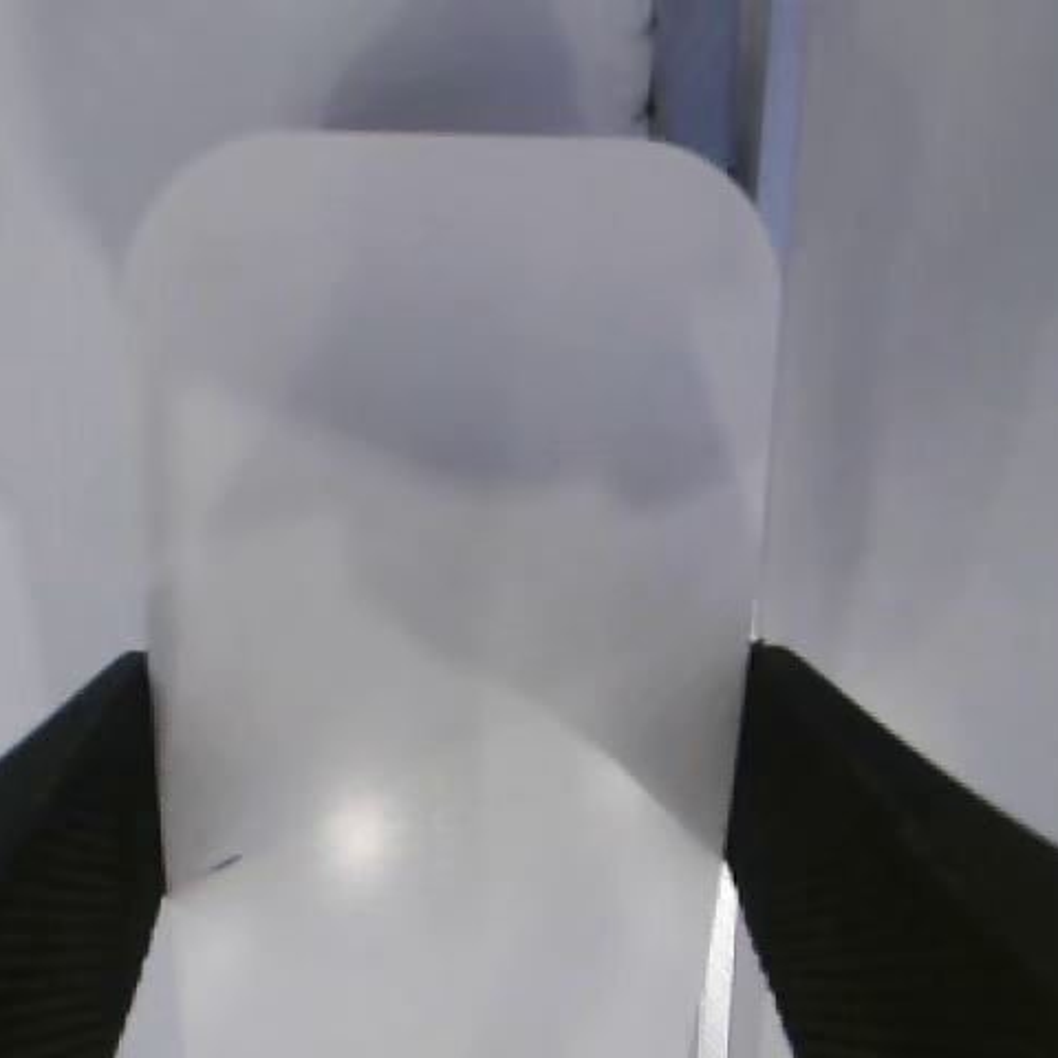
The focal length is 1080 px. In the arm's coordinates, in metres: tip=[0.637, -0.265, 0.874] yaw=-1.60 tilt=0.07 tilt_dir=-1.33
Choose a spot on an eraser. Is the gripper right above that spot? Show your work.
Eraser: pixel (450, 508)
Where the gripper would land: (448, 715)
Gap right in the picture ≈ 0.000 m
Gap up in the picture ≈ 0.027 m
Picture right, in the arm's axes = (cos(yaw), sin(yaw)) = (cos(-1.60), sin(-1.60)) = (-0.029, -1.000)
Picture up, in the arm's axes = (-sin(yaw), cos(yaw)) = (1.000, -0.029)
Move = gap right · picture right + gap up · picture up = 0.000 · (-0.029, -1.000) + 0.027 · (1.000, -0.029) = (0.027, -0.001) m
Target = tip + move = (0.637, -0.265) + (0.027, -0.001) = (0.664, -0.266) m
Length of the move = √(0.027² + (-0.001)²) = 0.027 m
Lined up (within 0.02 m)? 0.027 ≥ 0.02, so no
